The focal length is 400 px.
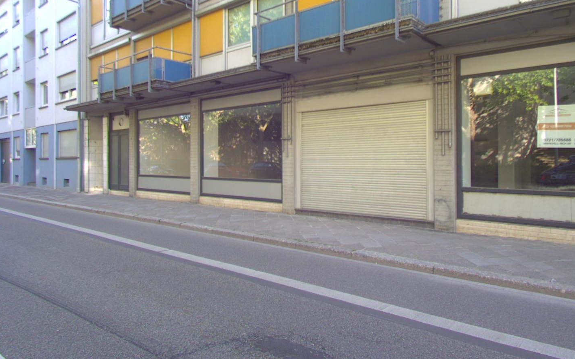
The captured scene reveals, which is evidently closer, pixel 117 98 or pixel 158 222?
pixel 158 222

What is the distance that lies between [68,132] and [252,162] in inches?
369

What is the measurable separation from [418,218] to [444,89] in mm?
2585

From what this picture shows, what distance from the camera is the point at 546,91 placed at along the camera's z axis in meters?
11.9

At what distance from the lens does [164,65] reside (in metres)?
12.2

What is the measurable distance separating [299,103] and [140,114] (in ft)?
25.8

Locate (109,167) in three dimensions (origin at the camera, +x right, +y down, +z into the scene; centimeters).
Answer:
(-756, -48, 1693)

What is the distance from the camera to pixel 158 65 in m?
12.0

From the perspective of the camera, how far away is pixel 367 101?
9.07 metres

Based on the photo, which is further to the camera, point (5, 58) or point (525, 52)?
point (5, 58)

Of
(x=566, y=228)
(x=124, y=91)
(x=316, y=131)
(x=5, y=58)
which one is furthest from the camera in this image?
(x=5, y=58)

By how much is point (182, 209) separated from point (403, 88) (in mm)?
7033

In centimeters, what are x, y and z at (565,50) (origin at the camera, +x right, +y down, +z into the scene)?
(461, -209, 673)

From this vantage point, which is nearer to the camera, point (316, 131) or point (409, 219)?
point (409, 219)

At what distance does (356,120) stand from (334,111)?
63 centimetres

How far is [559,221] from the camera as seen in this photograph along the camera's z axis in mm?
6955

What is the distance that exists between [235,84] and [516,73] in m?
7.11

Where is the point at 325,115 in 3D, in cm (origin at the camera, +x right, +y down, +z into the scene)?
(93, -152, 987)

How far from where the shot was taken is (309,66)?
376 inches

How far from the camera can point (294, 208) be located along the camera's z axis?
10.5 meters

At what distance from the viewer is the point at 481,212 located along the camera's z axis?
772 centimetres

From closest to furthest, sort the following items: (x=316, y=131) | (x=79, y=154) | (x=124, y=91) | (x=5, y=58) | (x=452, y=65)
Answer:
(x=452, y=65) < (x=316, y=131) < (x=124, y=91) < (x=79, y=154) < (x=5, y=58)

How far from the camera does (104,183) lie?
17.1 metres
